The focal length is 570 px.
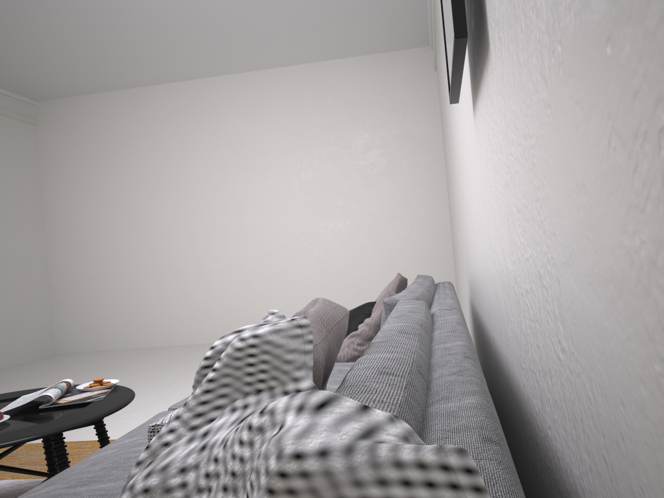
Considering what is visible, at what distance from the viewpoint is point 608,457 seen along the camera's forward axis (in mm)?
538

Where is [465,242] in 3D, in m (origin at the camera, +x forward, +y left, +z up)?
(3.09, -0.60, 0.04)

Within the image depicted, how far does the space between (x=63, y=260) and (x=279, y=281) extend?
112 inches

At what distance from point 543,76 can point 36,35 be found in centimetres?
595

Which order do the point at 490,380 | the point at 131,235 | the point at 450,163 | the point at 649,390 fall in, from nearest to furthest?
the point at 649,390 → the point at 490,380 → the point at 450,163 → the point at 131,235

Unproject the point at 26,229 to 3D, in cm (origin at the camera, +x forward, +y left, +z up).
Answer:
(697, 399, 25)

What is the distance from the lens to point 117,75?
6616 mm

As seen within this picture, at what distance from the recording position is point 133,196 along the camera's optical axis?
713 centimetres

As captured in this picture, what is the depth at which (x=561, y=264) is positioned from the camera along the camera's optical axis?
669mm

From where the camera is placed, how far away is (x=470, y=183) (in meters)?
2.24

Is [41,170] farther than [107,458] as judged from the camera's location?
Yes

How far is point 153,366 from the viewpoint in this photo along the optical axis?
223 inches

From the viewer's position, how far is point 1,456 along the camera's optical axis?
2.09 meters

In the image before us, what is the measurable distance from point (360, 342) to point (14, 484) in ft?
5.56

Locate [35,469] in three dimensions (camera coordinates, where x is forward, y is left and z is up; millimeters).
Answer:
(2803, 1559, -1074)

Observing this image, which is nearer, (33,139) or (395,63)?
(395,63)

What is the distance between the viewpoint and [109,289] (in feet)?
23.6

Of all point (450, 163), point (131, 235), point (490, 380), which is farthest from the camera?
point (131, 235)

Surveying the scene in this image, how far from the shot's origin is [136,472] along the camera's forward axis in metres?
0.66

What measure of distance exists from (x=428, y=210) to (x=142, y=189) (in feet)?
11.5

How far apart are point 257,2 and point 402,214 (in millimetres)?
2761

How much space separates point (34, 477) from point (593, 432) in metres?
2.87

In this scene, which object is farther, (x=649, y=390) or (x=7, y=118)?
(x=7, y=118)
